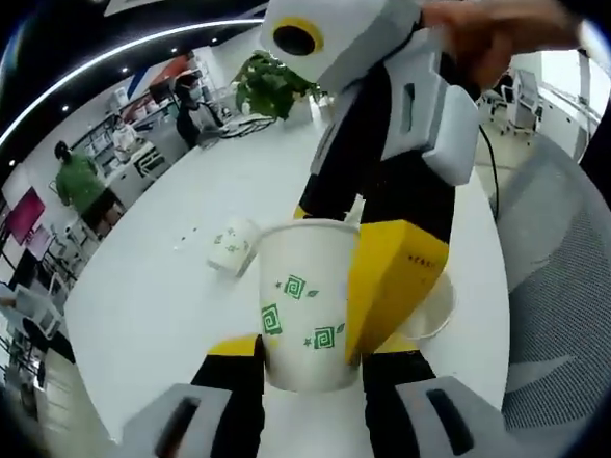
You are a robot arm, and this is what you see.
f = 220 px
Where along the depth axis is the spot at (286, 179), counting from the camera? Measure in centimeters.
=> Approximately 50.2 cm
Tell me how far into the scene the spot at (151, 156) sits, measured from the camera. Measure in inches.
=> Approximately 79.8 in
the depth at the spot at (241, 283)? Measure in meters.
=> Approximately 0.325 m
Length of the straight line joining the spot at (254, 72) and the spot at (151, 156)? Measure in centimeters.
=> Approximately 221.1 cm
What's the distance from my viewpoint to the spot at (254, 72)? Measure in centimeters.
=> Approximately 59.2 cm
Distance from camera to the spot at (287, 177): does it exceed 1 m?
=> No
